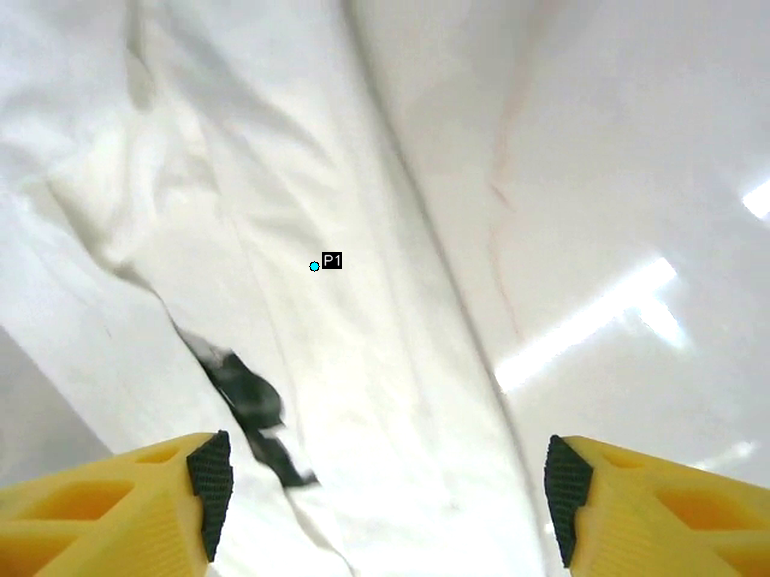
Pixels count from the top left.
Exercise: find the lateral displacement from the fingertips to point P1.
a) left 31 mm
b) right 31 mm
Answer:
a) left 31 mm
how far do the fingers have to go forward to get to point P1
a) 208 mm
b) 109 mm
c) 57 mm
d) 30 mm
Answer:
b) 109 mm
